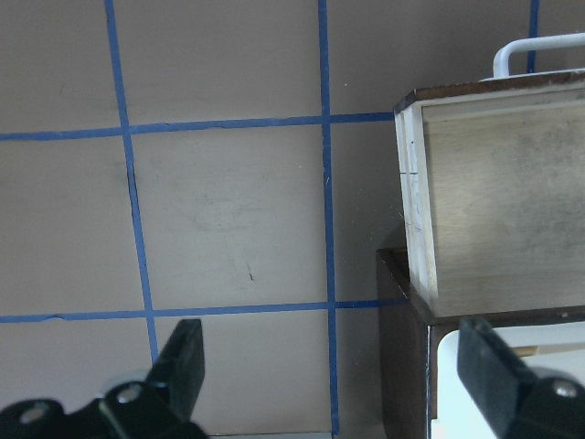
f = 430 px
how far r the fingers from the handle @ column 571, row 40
Around 0.35 m, I'd say.
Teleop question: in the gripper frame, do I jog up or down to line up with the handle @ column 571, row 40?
Shift up.
